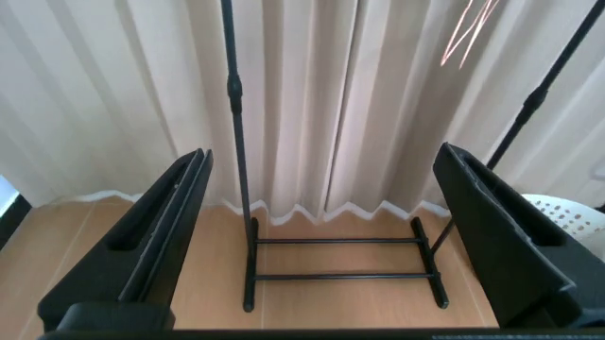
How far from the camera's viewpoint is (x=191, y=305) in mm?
1165

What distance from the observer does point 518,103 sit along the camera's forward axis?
1.051 m

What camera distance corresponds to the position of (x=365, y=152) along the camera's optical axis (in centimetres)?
124.2

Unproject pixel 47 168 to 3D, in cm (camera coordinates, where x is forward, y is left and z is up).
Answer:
(131.2, 107.5, 0.8)

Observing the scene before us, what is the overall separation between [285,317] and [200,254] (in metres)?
0.447

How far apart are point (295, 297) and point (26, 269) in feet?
3.558

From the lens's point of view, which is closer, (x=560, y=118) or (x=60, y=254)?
(x=560, y=118)

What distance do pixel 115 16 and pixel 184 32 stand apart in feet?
0.597

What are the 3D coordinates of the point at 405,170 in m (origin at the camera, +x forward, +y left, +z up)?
(1.342, -0.462, 0.000)

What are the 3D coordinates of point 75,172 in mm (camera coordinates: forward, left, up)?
(1342, 978, -8)

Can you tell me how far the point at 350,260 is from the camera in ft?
4.360

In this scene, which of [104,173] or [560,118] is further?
[104,173]

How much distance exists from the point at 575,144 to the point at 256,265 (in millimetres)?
1388

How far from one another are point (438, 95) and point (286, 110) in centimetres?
52.2

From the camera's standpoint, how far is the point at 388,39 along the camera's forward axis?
905mm

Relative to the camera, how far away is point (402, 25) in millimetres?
864

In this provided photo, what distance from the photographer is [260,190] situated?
1.361 metres

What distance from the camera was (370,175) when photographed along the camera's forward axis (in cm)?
130.8

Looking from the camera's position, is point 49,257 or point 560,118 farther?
point 49,257

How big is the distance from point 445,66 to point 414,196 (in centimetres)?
62.9

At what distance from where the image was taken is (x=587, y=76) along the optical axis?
97.8 cm
